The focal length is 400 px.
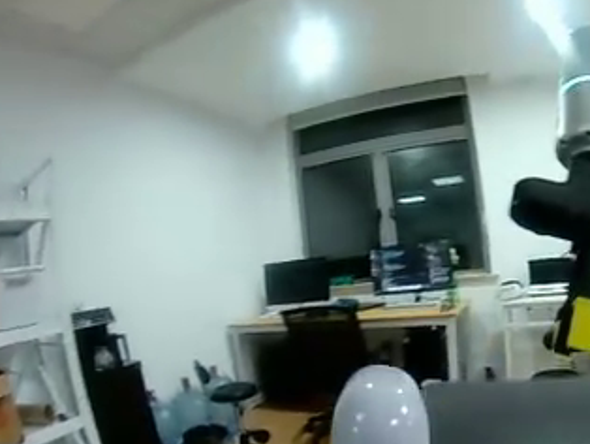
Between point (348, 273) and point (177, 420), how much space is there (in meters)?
1.940

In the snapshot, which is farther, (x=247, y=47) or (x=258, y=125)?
(x=258, y=125)

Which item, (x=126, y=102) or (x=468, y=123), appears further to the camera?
(x=468, y=123)

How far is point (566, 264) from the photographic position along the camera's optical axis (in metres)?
2.172

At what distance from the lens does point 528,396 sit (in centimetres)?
59.7

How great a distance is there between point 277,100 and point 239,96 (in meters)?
0.332

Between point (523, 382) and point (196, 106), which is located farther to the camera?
point (196, 106)

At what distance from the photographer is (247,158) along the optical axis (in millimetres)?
3438

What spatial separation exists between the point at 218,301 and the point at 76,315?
47.57 inches

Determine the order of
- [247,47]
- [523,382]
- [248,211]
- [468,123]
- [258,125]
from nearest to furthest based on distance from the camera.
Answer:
[523,382], [247,47], [468,123], [248,211], [258,125]

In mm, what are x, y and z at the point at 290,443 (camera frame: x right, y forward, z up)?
(-72, 2166, -1337)

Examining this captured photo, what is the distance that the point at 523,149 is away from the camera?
2587 millimetres

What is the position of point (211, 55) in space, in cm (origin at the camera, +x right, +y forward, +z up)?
(-58.0, 241.0, 110.4)

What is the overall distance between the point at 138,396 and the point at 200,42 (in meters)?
2.032

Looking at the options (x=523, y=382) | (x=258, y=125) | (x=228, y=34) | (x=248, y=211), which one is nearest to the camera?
(x=523, y=382)

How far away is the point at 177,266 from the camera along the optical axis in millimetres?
2591

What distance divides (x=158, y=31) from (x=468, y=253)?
270.3 centimetres

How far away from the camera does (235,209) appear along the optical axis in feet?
10.505

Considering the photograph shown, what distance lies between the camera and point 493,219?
2677 mm

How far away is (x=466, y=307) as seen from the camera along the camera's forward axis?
7.847ft

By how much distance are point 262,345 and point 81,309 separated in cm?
158.4

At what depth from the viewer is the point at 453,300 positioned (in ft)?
7.783

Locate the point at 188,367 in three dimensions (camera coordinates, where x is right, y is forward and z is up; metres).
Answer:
(-0.738, 2.450, -0.921)
